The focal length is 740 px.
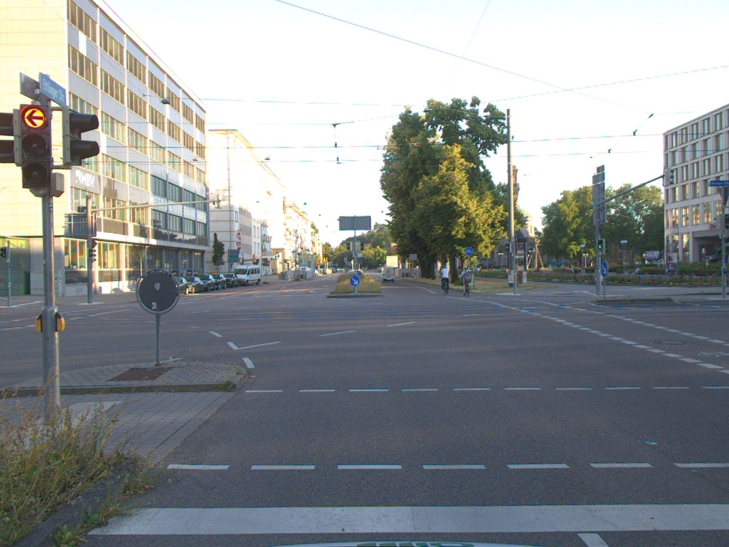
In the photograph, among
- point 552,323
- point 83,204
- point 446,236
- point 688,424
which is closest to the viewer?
point 688,424

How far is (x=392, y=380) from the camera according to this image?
35.2 ft

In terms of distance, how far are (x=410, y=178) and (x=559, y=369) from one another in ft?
192

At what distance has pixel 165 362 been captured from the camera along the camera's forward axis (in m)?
11.9

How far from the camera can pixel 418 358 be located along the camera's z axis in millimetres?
13174

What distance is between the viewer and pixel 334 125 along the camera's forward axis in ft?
70.1

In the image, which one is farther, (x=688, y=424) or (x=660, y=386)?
(x=660, y=386)

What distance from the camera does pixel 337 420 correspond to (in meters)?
7.90

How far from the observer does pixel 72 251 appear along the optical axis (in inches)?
2175

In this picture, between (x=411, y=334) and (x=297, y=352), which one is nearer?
(x=297, y=352)

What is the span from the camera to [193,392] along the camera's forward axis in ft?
31.7

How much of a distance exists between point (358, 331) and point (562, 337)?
16.1 feet

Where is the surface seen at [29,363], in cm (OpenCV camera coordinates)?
(-613, 158, 1360)

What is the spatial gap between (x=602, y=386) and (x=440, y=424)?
3.48 m

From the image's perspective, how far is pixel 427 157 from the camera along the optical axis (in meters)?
67.5

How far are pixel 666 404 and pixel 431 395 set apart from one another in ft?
9.29

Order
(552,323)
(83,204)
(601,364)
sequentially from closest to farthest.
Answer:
1. (601,364)
2. (552,323)
3. (83,204)

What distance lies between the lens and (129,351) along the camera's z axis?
49.3ft

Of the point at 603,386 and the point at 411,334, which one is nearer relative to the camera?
the point at 603,386

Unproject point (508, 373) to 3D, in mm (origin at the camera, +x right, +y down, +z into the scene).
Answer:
(2252, 1481, 11466)

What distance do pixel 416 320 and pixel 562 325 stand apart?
418cm

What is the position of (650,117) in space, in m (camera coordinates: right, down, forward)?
(8.49, -4.39, 21.64)

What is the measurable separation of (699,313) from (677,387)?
41.2 ft
